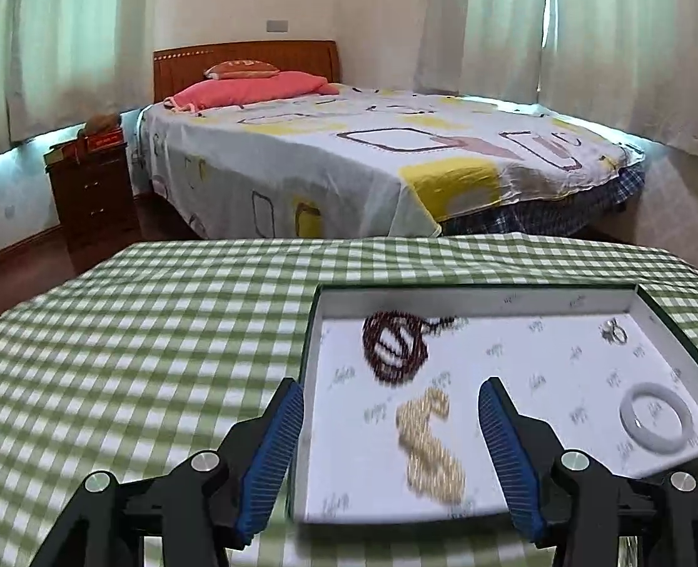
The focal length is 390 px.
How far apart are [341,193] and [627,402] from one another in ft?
1.654

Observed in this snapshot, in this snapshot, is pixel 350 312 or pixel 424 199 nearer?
pixel 350 312

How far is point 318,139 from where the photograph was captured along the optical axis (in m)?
0.707

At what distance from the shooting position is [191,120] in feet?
4.289

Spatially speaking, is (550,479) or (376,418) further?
(376,418)

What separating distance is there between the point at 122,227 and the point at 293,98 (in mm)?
1140

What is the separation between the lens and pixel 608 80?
1.193m

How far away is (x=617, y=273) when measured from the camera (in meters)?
0.456

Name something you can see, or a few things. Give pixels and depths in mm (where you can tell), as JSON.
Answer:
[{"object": "ring", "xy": [612, 332]}, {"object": "bed", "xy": [391, 162], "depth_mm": 570}, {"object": "cream pearl strand", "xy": [431, 444]}, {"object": "dark red bead necklace", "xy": [395, 344]}, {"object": "wooden nightstand", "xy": [91, 188], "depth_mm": 1615}, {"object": "white-lined tray", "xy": [688, 352], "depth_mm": 239}]

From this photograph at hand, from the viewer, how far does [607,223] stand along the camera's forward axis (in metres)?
1.508

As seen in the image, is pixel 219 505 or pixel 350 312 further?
pixel 350 312

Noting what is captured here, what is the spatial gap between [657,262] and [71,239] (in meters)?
2.302

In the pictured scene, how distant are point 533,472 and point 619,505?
0.022m

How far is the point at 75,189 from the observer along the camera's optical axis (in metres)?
1.556

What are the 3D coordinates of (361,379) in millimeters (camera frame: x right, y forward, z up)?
(9, 282, -71)

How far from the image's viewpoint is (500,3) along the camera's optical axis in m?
1.424

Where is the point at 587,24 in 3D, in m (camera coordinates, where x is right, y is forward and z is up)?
(0.999, 1.158, 1.156)

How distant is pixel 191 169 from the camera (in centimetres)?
119.4
